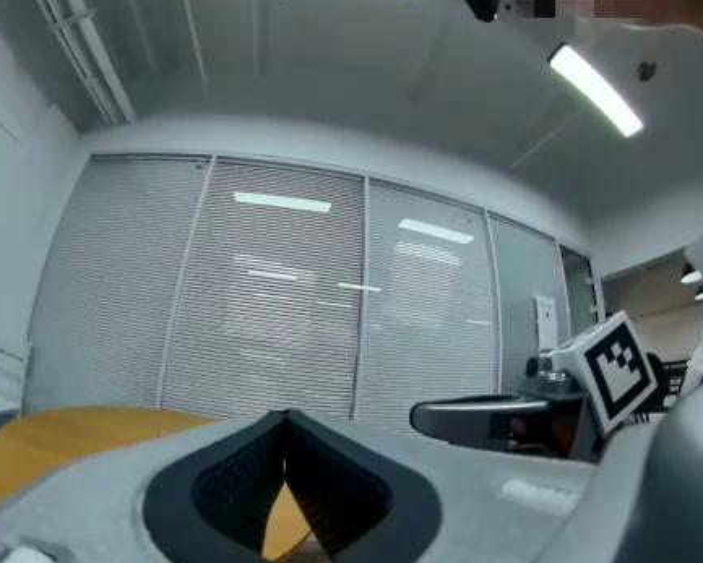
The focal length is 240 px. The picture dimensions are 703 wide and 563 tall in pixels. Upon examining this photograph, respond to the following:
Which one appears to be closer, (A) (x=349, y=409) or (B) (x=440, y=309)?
(A) (x=349, y=409)

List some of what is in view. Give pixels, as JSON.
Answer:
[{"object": "tabletop", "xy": [72, 438]}]

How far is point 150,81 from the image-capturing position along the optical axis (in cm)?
146.8

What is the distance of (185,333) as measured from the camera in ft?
3.713

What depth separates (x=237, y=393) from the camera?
114.9 centimetres

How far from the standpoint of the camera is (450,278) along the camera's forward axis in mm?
1800

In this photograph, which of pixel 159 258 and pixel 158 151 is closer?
pixel 159 258

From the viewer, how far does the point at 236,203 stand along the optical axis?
56.31 inches

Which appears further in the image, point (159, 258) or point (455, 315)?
point (455, 315)

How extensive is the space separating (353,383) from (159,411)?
1.061m

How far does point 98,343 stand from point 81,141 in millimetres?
1821

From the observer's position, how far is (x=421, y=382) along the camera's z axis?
5.007ft

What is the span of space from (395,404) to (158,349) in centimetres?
144.6

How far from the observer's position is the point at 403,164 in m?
1.949

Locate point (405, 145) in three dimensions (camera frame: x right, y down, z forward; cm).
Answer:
(49.9, -117.0, 202.6)

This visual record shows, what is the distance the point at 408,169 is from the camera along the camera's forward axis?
1951 mm

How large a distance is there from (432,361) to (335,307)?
74.4 cm

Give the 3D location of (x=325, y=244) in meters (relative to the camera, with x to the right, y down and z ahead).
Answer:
(-0.160, -0.239, 1.549)
